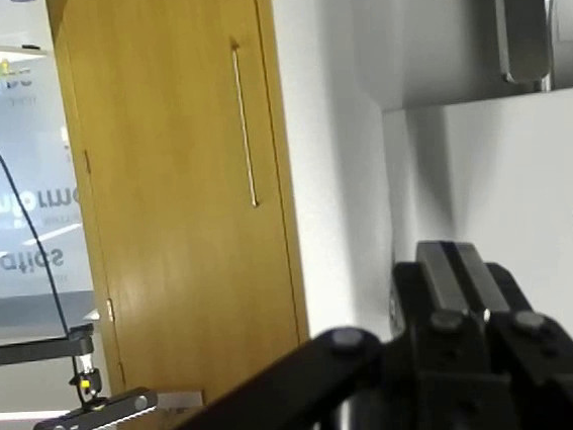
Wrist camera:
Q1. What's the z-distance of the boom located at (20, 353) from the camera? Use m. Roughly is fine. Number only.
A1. 1.01

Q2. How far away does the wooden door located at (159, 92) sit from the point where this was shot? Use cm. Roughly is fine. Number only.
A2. 307

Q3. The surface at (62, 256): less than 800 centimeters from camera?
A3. yes

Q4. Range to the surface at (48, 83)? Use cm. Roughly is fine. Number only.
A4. 340

